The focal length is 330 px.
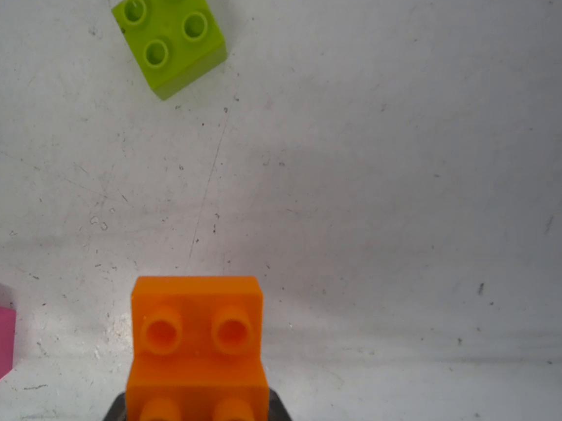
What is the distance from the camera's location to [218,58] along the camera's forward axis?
130 millimetres

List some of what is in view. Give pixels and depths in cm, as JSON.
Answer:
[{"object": "small lime brick", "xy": [170, 25], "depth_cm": 11.7}]

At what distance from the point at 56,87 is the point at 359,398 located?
0.186 meters

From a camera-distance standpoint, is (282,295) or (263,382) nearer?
(263,382)

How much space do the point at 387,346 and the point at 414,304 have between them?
0.79 inches

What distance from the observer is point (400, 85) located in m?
0.147

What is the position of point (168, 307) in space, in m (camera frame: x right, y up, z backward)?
(-0.028, -0.023, -0.077)

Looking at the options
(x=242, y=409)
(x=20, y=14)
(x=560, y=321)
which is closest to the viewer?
(x=242, y=409)

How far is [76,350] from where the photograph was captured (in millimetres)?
138

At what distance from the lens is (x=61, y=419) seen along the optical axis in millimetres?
139

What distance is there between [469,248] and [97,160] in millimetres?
160

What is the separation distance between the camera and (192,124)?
13.8 cm

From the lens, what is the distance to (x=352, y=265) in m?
0.150

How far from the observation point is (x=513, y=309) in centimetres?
15.8

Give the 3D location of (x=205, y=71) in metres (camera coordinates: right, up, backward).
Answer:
(-0.032, 0.054, -0.135)

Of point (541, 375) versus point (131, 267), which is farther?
point (541, 375)

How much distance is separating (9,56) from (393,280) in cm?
19.2

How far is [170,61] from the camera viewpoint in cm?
11.8
